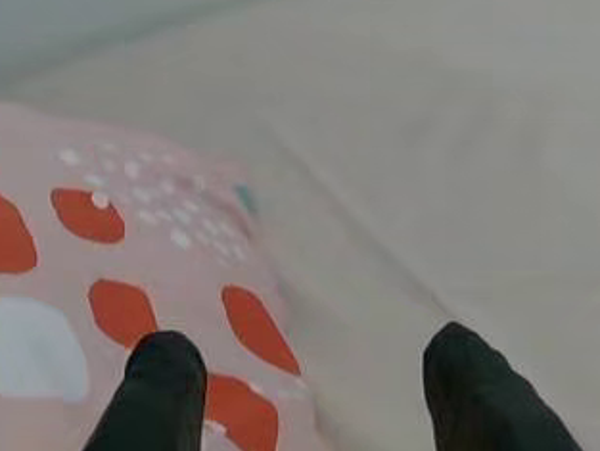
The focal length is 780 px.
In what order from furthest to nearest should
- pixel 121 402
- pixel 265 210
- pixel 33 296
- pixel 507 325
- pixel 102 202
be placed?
pixel 265 210 → pixel 507 325 → pixel 102 202 → pixel 33 296 → pixel 121 402

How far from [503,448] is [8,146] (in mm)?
383

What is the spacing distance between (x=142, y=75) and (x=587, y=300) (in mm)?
486

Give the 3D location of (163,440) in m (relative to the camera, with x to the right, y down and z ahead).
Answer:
(-0.014, 0.022, 0.078)

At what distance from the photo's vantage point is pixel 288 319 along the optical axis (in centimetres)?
51.8

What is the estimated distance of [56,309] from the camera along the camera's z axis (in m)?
0.313

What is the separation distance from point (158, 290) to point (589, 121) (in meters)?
0.414

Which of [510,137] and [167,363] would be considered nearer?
[167,363]

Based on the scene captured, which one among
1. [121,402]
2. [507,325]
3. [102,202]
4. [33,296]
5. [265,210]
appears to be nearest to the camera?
[121,402]

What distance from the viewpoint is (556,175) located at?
0.593 meters

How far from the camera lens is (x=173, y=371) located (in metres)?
0.094

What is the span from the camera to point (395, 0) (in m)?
0.830

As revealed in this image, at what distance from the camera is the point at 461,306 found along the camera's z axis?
510 millimetres

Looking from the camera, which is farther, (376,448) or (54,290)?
(376,448)

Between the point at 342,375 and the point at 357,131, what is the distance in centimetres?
25.3

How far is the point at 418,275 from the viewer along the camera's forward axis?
0.535 metres

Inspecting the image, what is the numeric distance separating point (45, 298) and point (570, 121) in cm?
46.9

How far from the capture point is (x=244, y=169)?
64.5 cm

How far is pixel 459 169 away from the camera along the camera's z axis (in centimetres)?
61.0

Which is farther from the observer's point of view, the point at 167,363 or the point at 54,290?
the point at 54,290

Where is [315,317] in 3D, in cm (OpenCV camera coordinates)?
(1.0, 6.1, 51.7)

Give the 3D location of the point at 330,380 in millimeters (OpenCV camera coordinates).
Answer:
(18, 95, 478)
